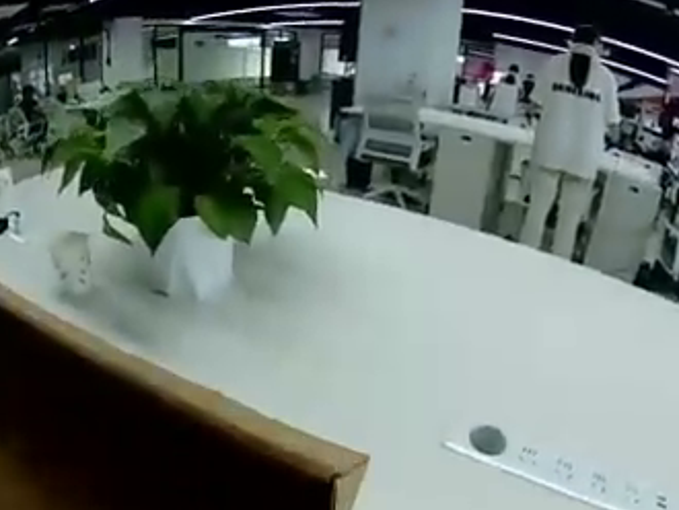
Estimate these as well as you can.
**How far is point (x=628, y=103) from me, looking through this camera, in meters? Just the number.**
4.551

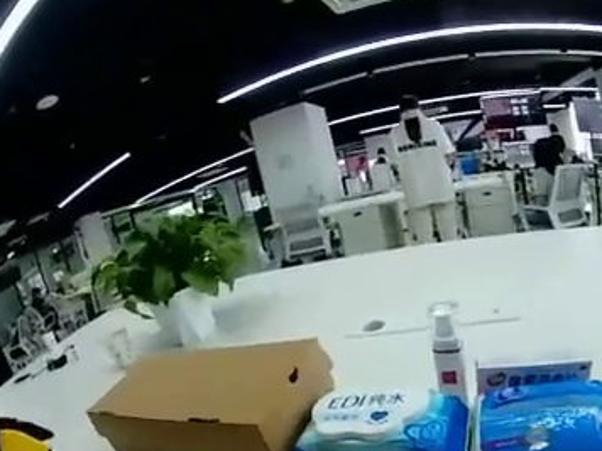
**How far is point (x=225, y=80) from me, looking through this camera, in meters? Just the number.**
4.260

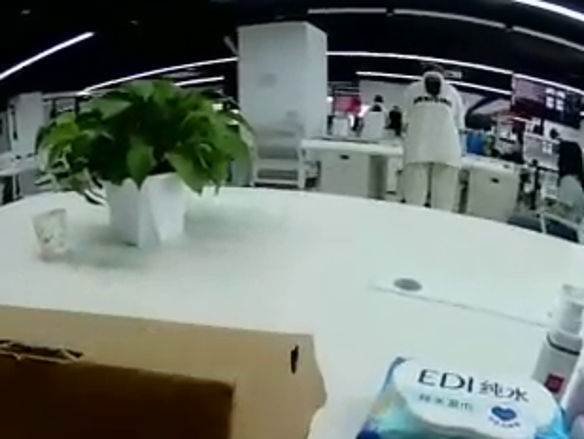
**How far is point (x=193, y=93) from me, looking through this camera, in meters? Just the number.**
0.689

